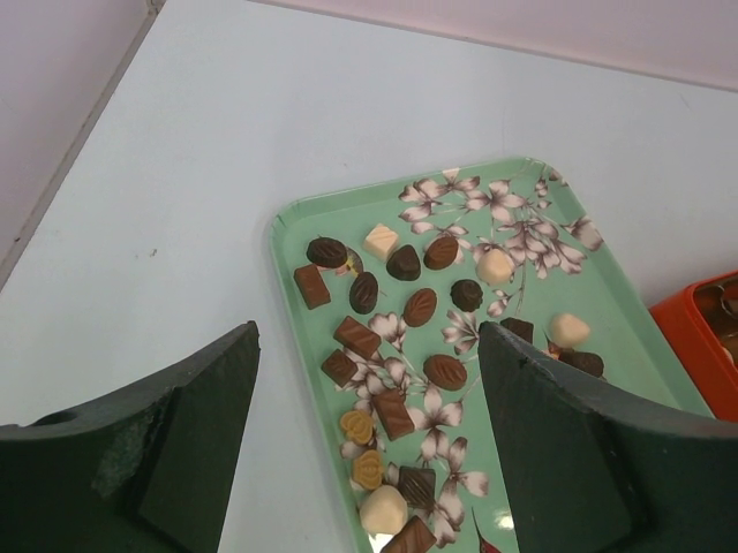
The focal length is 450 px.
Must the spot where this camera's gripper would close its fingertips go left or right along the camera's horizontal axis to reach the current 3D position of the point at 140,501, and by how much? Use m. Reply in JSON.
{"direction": "left", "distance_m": 0.037}

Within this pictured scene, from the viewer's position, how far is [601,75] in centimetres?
58.1

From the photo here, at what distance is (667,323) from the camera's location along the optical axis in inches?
15.31

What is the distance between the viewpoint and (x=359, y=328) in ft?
1.198

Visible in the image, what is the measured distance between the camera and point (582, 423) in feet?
0.247

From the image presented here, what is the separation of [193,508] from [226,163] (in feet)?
1.309

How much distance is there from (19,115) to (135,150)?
0.094m

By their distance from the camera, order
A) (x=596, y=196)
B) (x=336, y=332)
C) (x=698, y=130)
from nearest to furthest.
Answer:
1. (x=336, y=332)
2. (x=596, y=196)
3. (x=698, y=130)

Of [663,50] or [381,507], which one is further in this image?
[663,50]

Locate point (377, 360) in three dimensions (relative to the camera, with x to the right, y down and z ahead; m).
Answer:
(0.004, 0.065, 0.367)

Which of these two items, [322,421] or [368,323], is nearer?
[322,421]

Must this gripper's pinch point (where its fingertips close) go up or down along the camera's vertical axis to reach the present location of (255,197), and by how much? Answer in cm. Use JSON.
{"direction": "up", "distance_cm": 9.6}

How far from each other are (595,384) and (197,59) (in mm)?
551

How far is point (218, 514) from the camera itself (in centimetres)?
11.1

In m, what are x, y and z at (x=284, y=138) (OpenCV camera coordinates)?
(-0.092, -0.146, 0.467)

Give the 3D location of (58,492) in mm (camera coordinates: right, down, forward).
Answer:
(-40, 27, 57)

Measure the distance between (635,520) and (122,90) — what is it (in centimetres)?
55.8

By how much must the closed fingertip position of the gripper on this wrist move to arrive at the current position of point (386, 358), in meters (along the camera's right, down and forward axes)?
(0.013, 0.047, 0.219)

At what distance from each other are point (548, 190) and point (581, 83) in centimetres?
20.1

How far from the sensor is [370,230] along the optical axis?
423 millimetres

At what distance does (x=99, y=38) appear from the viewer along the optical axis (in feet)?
1.593

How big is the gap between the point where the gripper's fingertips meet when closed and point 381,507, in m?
0.201

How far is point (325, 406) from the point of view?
34.4 cm

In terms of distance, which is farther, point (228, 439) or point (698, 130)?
point (698, 130)

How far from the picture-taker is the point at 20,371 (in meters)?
0.334

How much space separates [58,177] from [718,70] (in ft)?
2.612

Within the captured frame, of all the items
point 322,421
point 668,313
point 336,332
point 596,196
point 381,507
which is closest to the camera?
point 381,507
